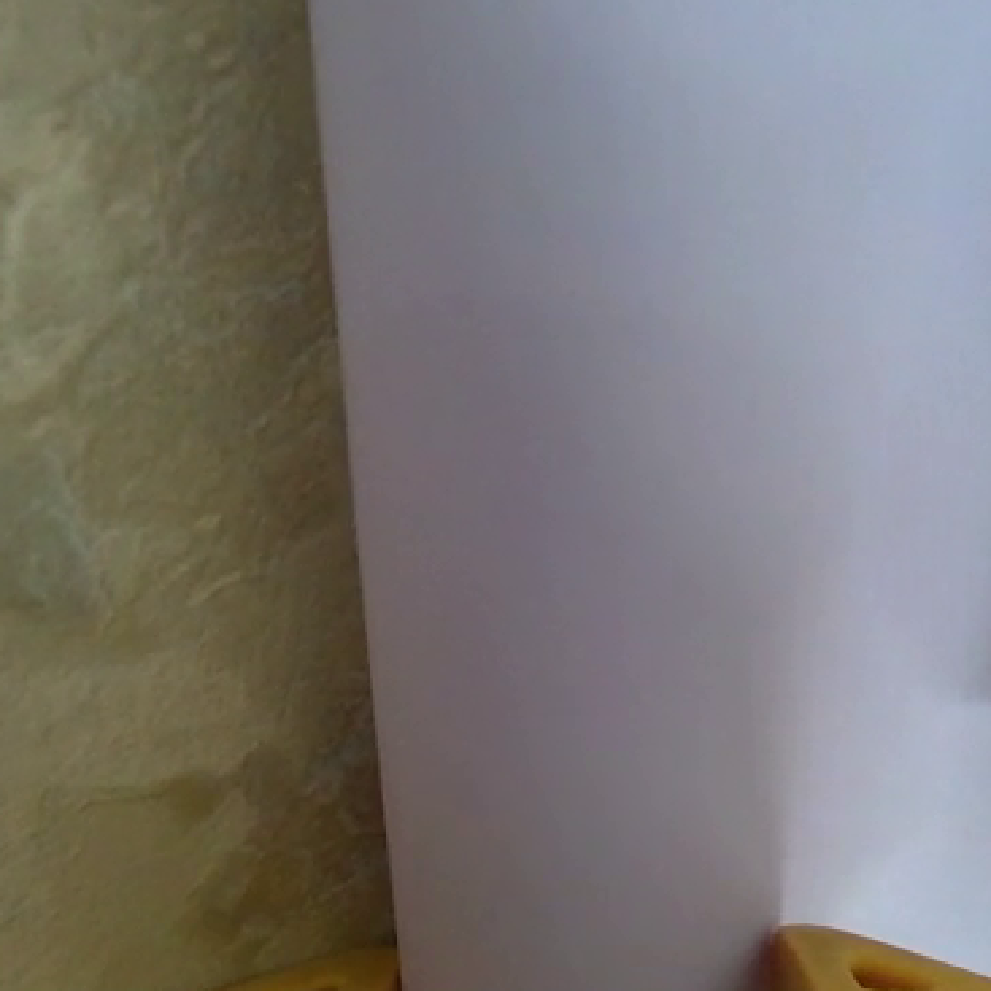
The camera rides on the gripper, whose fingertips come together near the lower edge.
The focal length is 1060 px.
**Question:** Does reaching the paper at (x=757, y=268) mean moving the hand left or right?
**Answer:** Right

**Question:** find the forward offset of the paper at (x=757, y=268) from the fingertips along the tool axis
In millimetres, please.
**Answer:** ~10 millimetres

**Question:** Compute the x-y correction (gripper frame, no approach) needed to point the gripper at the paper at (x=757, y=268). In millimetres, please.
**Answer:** Right 12 millimetres, up 60 millimetres

